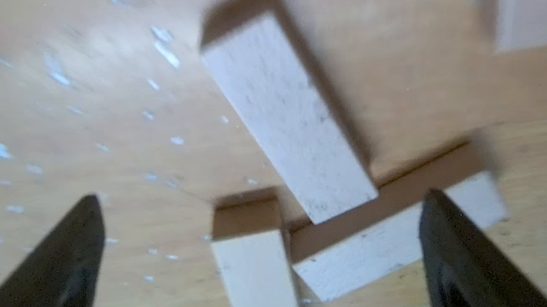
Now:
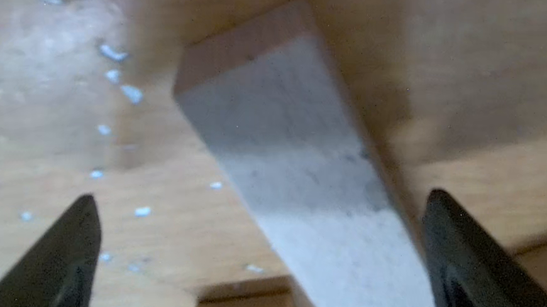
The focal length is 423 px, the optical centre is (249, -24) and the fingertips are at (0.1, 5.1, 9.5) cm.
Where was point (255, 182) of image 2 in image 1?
[248, 105]
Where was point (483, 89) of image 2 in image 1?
[385, 48]
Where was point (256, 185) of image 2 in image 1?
[248, 107]
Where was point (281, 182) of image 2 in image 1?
[264, 104]
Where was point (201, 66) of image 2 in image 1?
[214, 37]
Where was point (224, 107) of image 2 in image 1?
[227, 60]
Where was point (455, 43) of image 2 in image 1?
[363, 20]
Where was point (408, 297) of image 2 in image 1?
[350, 181]
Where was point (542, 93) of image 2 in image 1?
[422, 49]
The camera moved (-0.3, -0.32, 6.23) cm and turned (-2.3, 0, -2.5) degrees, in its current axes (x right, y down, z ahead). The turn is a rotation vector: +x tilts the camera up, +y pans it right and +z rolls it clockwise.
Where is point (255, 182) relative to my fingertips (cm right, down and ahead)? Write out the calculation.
In image 1: (248, 105)
Lens distortion: small
Corrected for the turn = (248, 105) rotated by (2.3, 0, 2.5) degrees = (243, 86)
Parallax in y = 86 - 182 = -96 px
Pixels from centre = 86 - (-24) = 110 px
Depth = (focal length · move down - pixels from centre · move ahead) / parallax = (423 · (-0.32) - 110 · 6.23) / (-96) = (-135.36 - 685.3) / (-96) = -820.66 / (-96) = 8.5 cm
Right of the camera ≈ 0.1 cm
Down from the camera ≈ 3.9 cm
Offset = (right, down, depth) - fingertips = (0.1, 3.9, 8.5) - (0.1, 5.1, 9.5) = (0.0, -1.2, -1.0) cm
If I closed now, would that point be between the fingertips? maybe
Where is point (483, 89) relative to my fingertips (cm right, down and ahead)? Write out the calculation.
In image 1: (385, 48)
Lens distortion: small
Corrected for the turn = (385, 48) rotated by (2.3, 0, 2.5) degrees = (381, 36)
Parallax in x = 381 - 483 = -102 px
Pixels from centre = 381 - 249 = 132 px
Depth = (focal length · move right - pixels from centre · move ahead) / parallax = (423 · (-0.3) - 132 · 6.23) / (-102) = (-126.9 - 822.36) / (-102) = -949.26 / (-102) = 9.3 cm
Right of the camera ≈ 5.2 cm
Down from the camera ≈ 2.3 cm
Offset = (right, down, depth) - fingertips = (5.2, 2.3, 9.3) - (0.1, 5.1, 9.5) = (5.1, -2.8, -0.2) cm
If I closed now, would that point be between the fingertips? no
